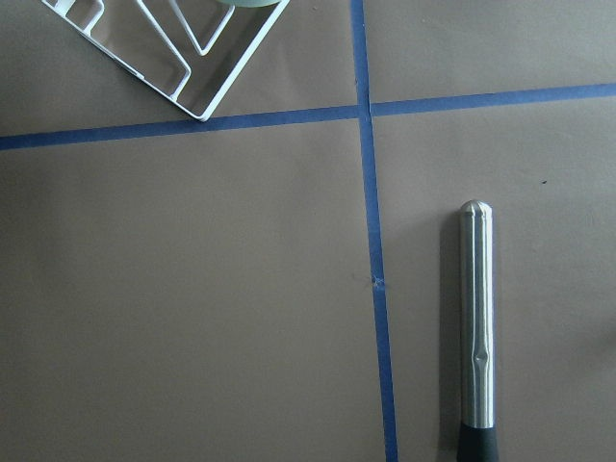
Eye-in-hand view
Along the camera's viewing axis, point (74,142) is 337 mm out.
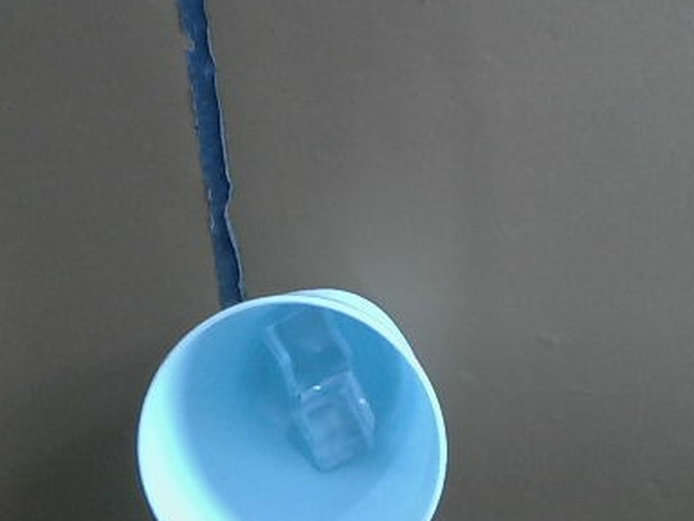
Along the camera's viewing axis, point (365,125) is 282 mm out.
